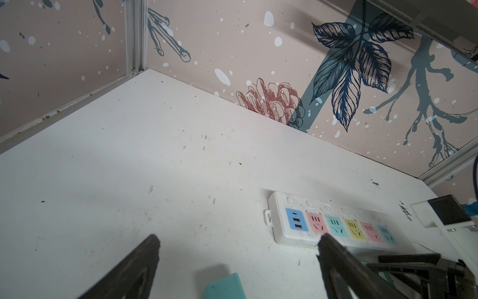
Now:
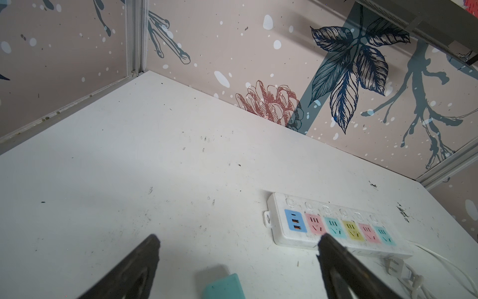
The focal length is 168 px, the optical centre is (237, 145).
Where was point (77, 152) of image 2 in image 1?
[77, 151]
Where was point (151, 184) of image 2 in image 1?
[151, 183]
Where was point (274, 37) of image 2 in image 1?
[275, 34]
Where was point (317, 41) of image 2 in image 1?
[318, 38]
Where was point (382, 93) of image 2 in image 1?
[385, 90]
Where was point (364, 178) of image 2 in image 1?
[366, 176]
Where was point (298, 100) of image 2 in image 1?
[299, 98]
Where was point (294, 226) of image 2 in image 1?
[295, 225]
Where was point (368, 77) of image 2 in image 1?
[370, 74]
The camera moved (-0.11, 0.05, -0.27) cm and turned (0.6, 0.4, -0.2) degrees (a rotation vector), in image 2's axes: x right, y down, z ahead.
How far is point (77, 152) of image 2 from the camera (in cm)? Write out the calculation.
Match in image 1: (77, 151)
Lens distortion: small
Without the rotation = (77, 151) rotated by (-0.6, -0.4, 0.2) degrees = (75, 152)
Disparity in x = 75 - 77 = -2 px, too small to triangulate
Depth by eye ≈ 25.6 cm
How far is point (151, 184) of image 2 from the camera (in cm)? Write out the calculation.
Match in image 1: (151, 183)
Lens distortion: small
Without the rotation = (151, 183) rotated by (-0.6, -0.4, 0.2) degrees = (149, 185)
Disparity in x = 149 - 151 = -2 px, too small to triangulate
Depth by eye ≈ 26.3 cm
